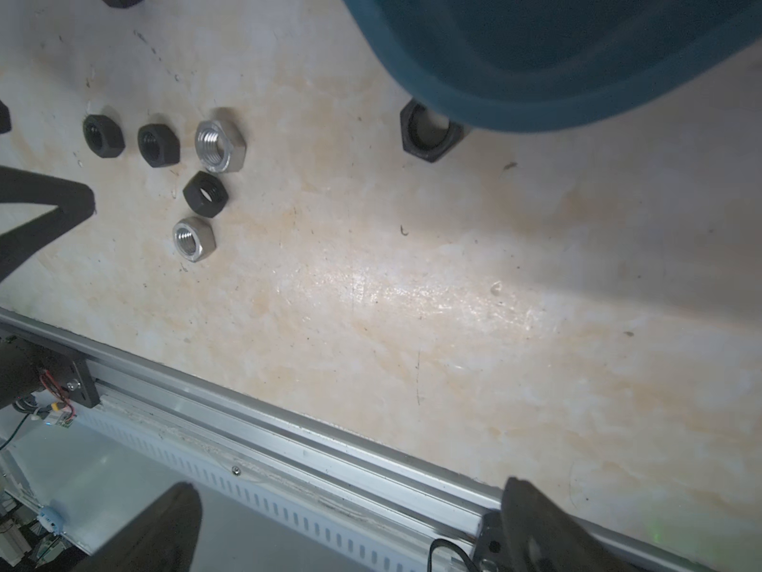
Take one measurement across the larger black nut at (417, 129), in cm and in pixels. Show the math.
Actual span ≈ 2.4 cm
Endpoints: (399, 119), (452, 148)
Apparent span = √((452 − 399)² + (148 − 119)²) = 60 px
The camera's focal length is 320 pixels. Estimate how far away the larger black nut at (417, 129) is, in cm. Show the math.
Distance from the camera = focal length × actual span / apparent span = 320 × 2.4 / 60 = 12.8 cm
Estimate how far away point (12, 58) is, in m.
0.22
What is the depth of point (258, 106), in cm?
16.5
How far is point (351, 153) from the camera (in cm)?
15.5
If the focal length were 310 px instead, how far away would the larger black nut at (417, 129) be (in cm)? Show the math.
Distance from the camera = focal length × actual span / apparent span = 310 × 2.4 / 60 = 12.4 cm
